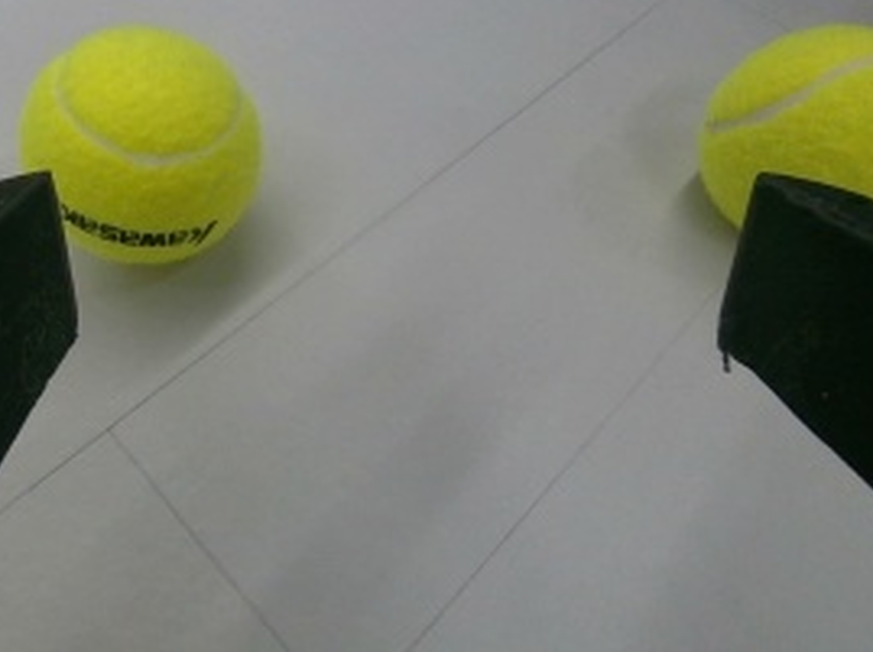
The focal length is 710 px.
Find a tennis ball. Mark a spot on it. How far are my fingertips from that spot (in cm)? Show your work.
Where the fingertips would meet: pixel (384, 232), depth: about 10.8 cm
Tennis ball: pixel (141, 118), depth: about 17.3 cm
Ahead = object depth - fingertip depth = 17.3 - 10.8 = 6.5 cm
Right of the fingertips: about -5.7 cm
Down from the fingertips: about -3.1 cm
Distance = sqrt(ahead^2 + right^2 + down^2) = sqrt(6.5^2 + (-5.7)^2 + (-3.1)^2) = 9.2 cm
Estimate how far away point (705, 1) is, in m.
0.31
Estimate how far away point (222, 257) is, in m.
0.22
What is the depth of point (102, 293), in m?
0.21
